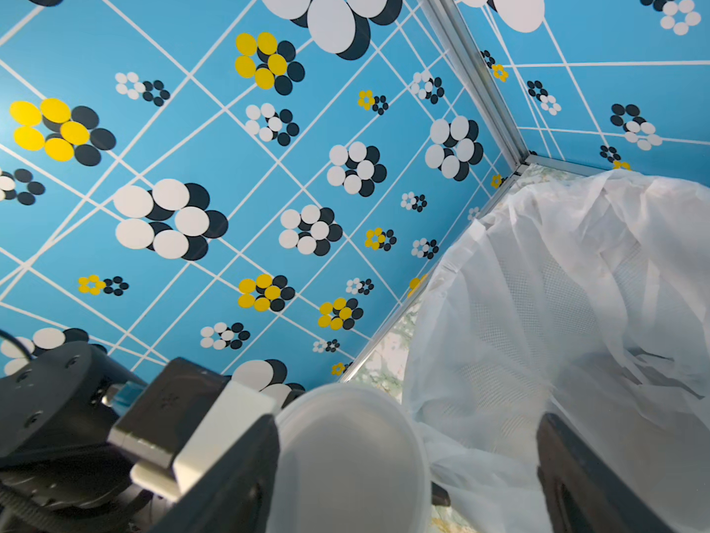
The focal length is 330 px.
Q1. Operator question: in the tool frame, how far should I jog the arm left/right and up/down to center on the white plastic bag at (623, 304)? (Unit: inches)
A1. 8.6 inches to the right; 4.3 inches down

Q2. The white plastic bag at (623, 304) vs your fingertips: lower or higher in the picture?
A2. higher

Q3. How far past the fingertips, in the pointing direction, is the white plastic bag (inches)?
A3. 8.2 inches

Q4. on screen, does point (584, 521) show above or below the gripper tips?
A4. below

